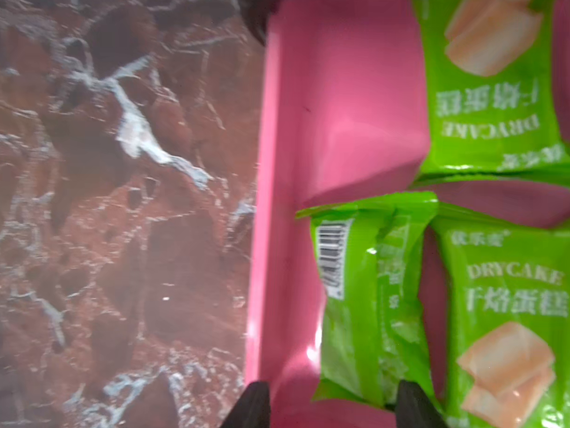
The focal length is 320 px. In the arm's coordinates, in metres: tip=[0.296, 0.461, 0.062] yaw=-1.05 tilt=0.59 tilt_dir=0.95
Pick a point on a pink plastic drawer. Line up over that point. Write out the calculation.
Pink plastic drawer: at (343, 120)
Where the gripper would land: (345, 376)
Gap right in the image ≈ -0.003 m
Gap up in the image ≈ 0.088 m
Image right, in the arm's axes = (cos(yaw), sin(yaw)) = (cos(-1.05), sin(-1.05)) = (0.498, -0.867)
Image up, in the arm's axes = (-sin(yaw), cos(yaw)) = (0.867, 0.498)
Move = gap right · image right + gap up · image up = -0.003 · (0.498, -0.867) + 0.088 · (0.867, 0.498) = (0.075, 0.046) m
New position = tip + move = (0.296, 0.461) + (0.075, 0.046) = (0.371, 0.507) m
Distance to move = √(0.075² + 0.046²) = 0.088 m
Already lined up (within 0.02 m)? 0.088 ≥ 0.02, so no
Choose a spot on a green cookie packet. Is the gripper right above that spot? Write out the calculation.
Green cookie packet: at (514, 267)
Where the gripper would land: (345, 376)
Gap right in the image ≈ 0.055 m
Gap up in the image ≈ 0.037 m
Image right, in the arm's axes = (cos(yaw), sin(yaw)) = (cos(-1.05), sin(-1.05)) = (0.498, -0.867)
Image up, in the arm's axes = (-sin(yaw), cos(yaw)) = (0.867, 0.498)
Move = gap right · image right + gap up · image up = 0.055 · (0.498, -0.867) + 0.037 · (0.867, 0.498) = (0.059, -0.029) m
New position = tip + move = (0.296, 0.461) + (0.059, -0.029) = (0.355, 0.432) m
Distance to move = √(0.059² + (-0.029)²) = 0.066 m
Lined up (within 0.02 m)? 0.066 ≥ 0.02, so no
